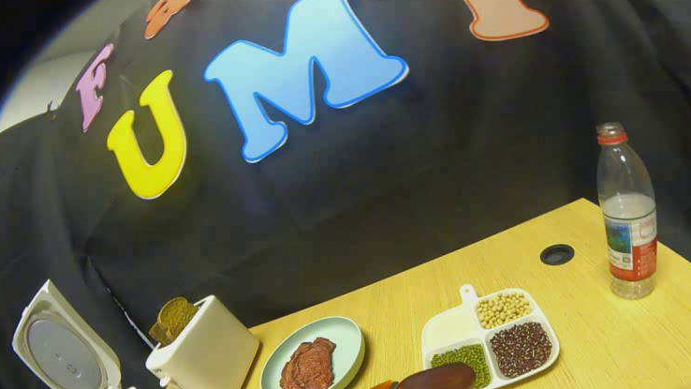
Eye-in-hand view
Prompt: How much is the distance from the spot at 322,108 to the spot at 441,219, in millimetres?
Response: 297 mm

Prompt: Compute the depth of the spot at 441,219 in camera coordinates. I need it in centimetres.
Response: That's 49.1 cm.

